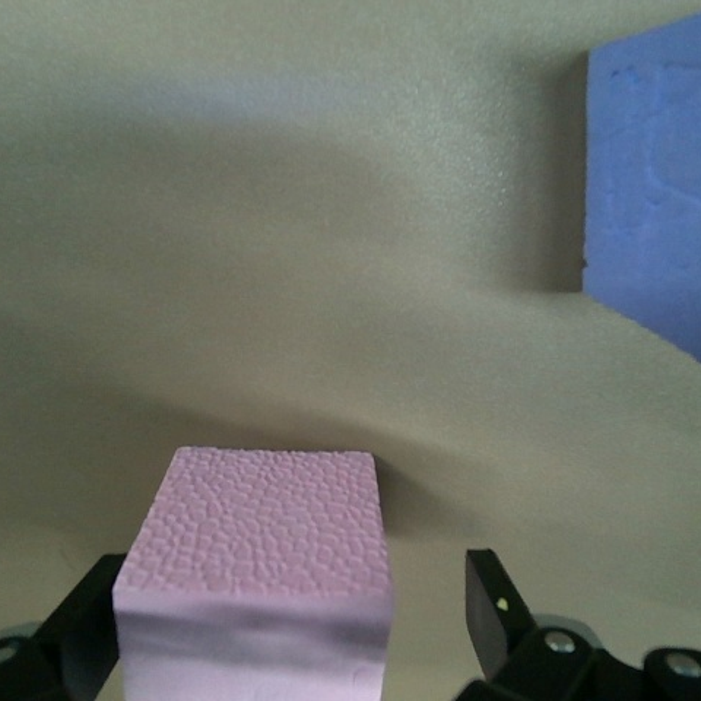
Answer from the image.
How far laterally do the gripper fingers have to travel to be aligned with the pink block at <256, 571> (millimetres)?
7mm to the left
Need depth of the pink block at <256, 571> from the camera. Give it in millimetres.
123mm
